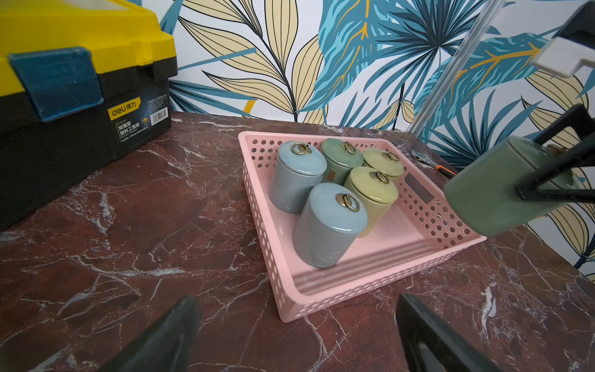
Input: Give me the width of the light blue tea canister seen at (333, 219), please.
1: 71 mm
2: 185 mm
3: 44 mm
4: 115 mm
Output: 1
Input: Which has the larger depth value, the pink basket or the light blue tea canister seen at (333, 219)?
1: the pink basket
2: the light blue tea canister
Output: 1
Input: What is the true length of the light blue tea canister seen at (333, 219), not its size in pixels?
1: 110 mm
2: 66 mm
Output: 1
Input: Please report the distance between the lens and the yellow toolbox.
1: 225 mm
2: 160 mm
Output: 1
